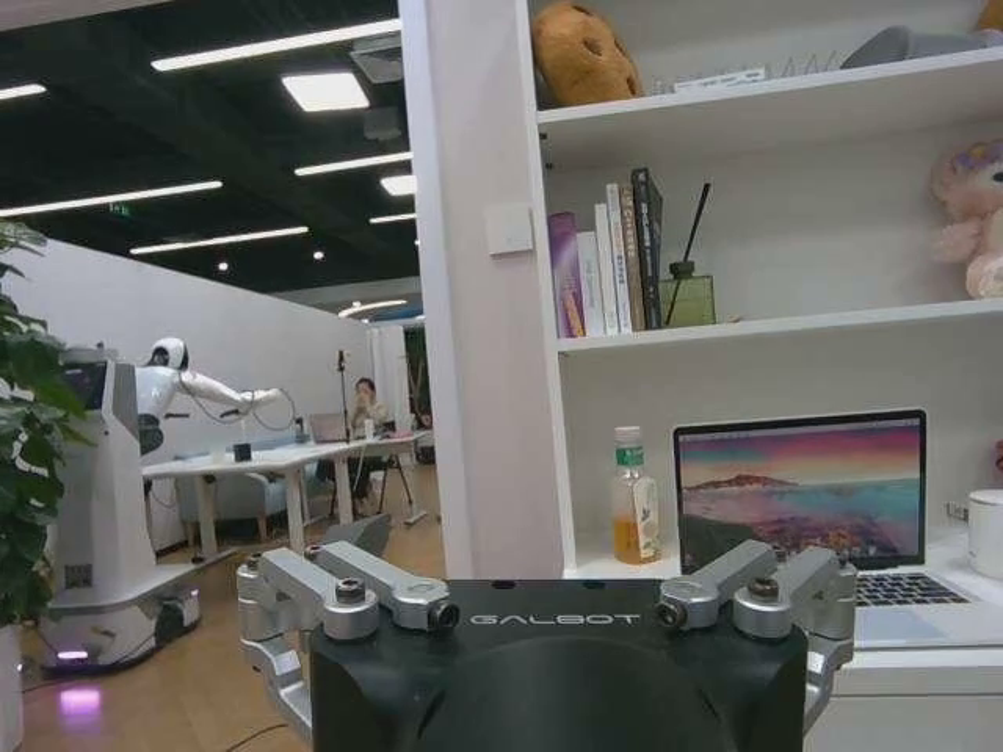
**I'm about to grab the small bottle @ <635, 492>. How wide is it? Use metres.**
0.063 m

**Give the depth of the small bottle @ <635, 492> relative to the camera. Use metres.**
0.914 m

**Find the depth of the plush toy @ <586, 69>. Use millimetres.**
921 mm

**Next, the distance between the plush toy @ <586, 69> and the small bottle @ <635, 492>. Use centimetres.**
63.4 cm

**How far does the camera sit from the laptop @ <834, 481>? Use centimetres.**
76.4 cm

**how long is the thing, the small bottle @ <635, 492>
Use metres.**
0.203 m

